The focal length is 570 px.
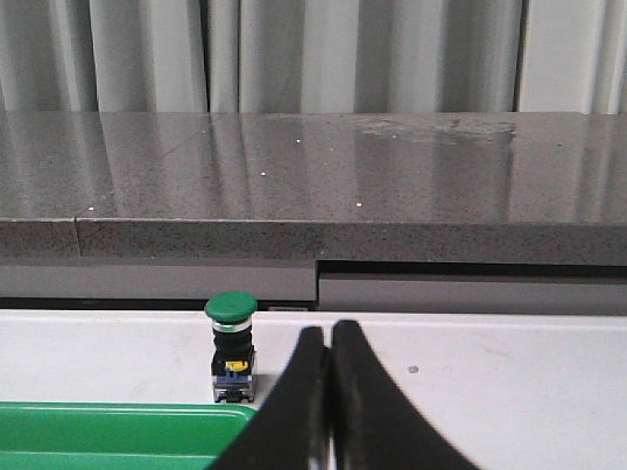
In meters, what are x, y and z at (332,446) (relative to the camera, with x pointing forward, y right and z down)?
(0.098, 0.003, 0.035)

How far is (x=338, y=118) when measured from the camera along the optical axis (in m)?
1.065

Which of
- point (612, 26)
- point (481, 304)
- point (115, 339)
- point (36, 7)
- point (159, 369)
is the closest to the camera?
point (159, 369)

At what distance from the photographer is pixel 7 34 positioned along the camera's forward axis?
1.094 m

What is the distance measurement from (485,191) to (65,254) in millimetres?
433

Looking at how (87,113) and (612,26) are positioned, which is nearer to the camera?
(612,26)

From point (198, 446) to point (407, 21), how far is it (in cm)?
91.5

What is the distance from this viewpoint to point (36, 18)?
3.608 ft

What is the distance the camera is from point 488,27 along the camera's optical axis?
41.39 inches

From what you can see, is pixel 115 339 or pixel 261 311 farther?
pixel 261 311

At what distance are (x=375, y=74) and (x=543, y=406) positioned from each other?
0.811 metres

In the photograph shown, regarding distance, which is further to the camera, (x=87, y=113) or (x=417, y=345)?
(x=87, y=113)

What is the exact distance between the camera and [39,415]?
0.400 meters

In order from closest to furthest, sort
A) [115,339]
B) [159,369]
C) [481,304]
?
[159,369] < [115,339] < [481,304]

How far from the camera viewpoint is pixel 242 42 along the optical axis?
42.35 inches

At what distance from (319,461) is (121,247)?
20.48 inches

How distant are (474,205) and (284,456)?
1.742 feet

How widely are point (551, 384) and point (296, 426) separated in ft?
1.443

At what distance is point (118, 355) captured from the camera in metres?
0.511

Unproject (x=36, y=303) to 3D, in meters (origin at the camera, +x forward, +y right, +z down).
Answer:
(0.600, -0.283, 0.070)

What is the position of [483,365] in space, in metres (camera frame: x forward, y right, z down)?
(0.488, 0.143, 0.110)

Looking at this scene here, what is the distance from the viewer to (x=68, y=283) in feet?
1.947

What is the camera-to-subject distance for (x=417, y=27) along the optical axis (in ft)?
3.533
